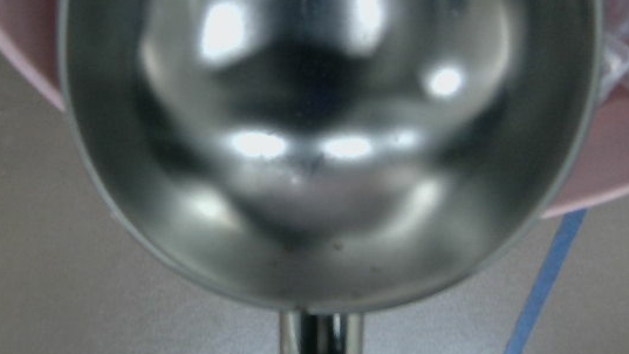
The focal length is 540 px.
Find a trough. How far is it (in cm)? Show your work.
Pixel: (323, 61)
Endpoints: (72, 109), (592, 109)
Size in the image = 592 − 72 = 520 px
True size ≈ 10.0 cm
Distance = focal length × true size ÷ size in the image = 540 × 10.0 ÷ 520 = 10.4 cm
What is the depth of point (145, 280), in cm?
25.8
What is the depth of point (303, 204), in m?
0.10
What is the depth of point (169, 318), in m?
0.27
